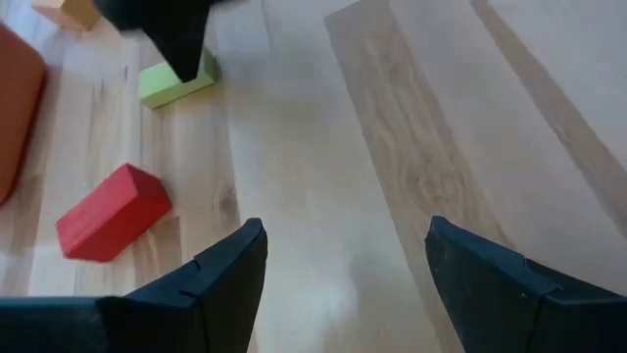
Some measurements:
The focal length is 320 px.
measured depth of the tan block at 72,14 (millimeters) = 317
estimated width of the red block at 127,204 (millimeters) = 41
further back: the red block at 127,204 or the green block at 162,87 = green block
